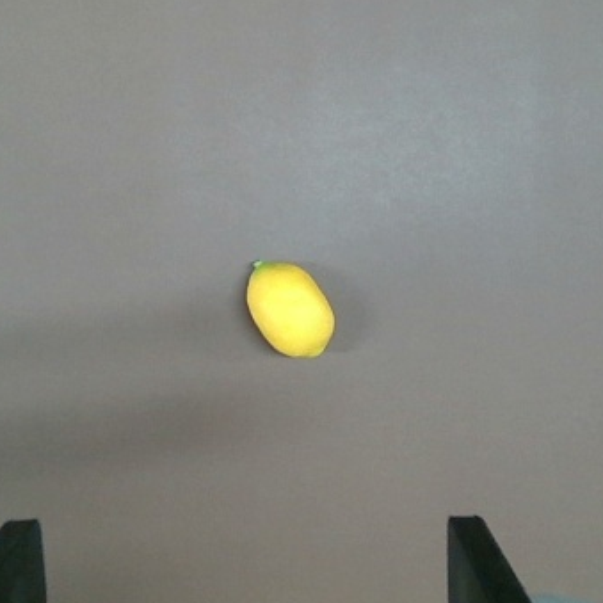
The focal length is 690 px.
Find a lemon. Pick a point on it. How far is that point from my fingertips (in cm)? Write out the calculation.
Where the fingertips would meet: pixel (247, 527), depth ≈ 16.4 cm
Lemon: pixel (294, 317), depth ≈ 56.7 cm
Forward = object depth − fingertip depth = 56.7 − 16.4 = 40.3 cm
Right of the fingertips ≈ 1.2 cm
Down from the fingertips ≈ -2.6 cm
Distance = √(forward² + right² + down²) = √(40.3² + 1.2² + (-2.6)²) = 40.4 cm
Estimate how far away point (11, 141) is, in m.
0.593
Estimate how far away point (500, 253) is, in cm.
60.7
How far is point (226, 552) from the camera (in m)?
0.632
